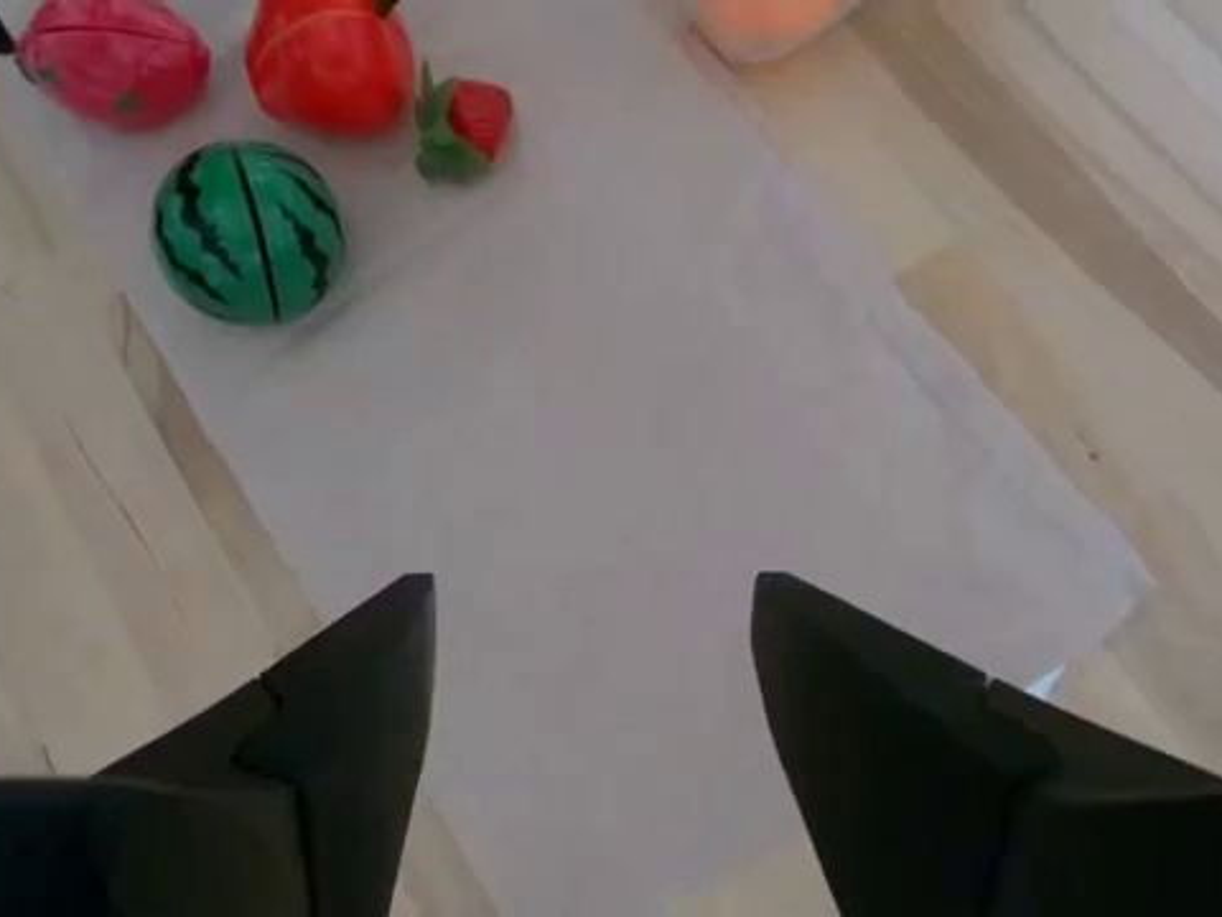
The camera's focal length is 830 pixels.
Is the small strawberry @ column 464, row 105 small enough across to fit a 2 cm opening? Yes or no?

No.

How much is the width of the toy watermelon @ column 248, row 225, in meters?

0.059 m.

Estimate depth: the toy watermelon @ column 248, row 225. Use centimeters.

25.9 cm.

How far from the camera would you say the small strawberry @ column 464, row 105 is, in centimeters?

28.7 cm.

